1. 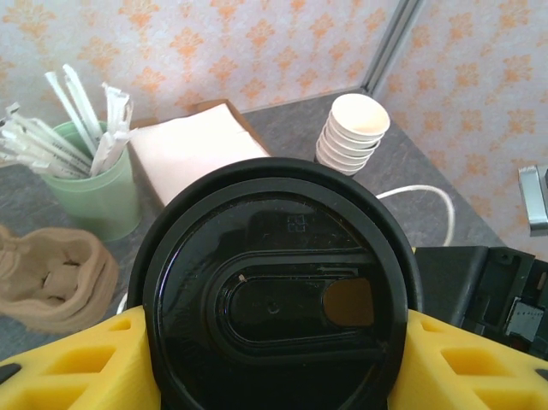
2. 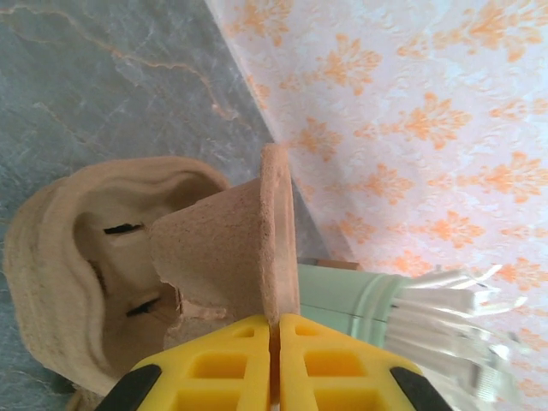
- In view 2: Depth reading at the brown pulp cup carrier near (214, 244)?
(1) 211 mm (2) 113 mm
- 2
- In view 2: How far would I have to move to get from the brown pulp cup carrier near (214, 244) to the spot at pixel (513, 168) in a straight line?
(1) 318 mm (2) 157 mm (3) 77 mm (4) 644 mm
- 1
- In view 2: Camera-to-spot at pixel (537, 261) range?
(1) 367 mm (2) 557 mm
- 1
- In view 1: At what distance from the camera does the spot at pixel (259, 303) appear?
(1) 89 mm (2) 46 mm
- 1
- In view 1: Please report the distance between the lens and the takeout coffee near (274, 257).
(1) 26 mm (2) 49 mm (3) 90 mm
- 3
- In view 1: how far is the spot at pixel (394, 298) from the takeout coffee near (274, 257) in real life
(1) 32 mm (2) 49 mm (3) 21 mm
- 1
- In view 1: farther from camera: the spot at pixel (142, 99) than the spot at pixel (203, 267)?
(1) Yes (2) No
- 1
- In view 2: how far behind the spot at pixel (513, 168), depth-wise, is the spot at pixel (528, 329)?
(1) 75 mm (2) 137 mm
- 2
